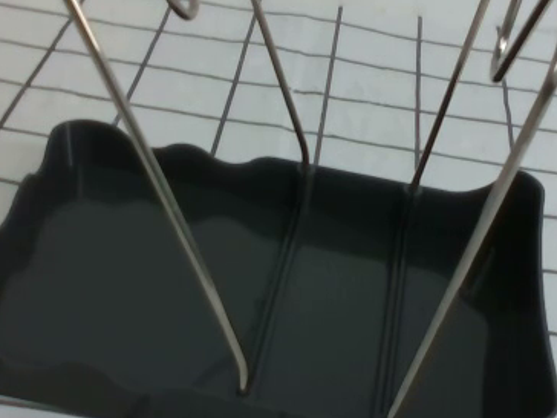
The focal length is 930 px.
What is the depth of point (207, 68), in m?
0.517
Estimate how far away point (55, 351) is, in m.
0.351
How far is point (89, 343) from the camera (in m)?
0.356
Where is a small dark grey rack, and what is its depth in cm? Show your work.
Pixel: (288, 306)
Edges: (19, 190), (542, 209)
Size in pixels = √((542 - 19)² + (209 - 190)²) = 523 px
True size ≈ 23.1 cm
Depth = focal length × true size / size in pixels = 930 × 23.1 / 523 = 41.1 cm
